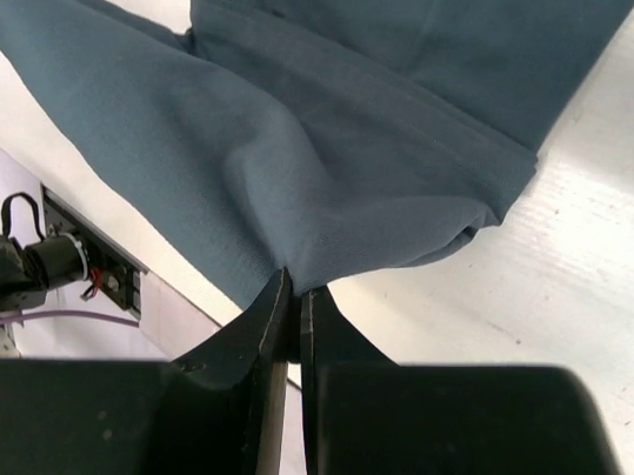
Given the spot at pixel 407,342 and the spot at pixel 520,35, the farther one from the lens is the spot at pixel 407,342.
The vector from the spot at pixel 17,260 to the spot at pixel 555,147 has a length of 54.7 cm.
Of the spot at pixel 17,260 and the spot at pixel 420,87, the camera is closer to the spot at pixel 420,87.
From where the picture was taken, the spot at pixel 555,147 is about 23.0 cm away.
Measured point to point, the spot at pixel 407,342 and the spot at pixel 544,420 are 30.6 cm apart.
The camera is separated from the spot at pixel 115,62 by 18.9 cm.
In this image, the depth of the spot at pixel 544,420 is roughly 3.0 cm.
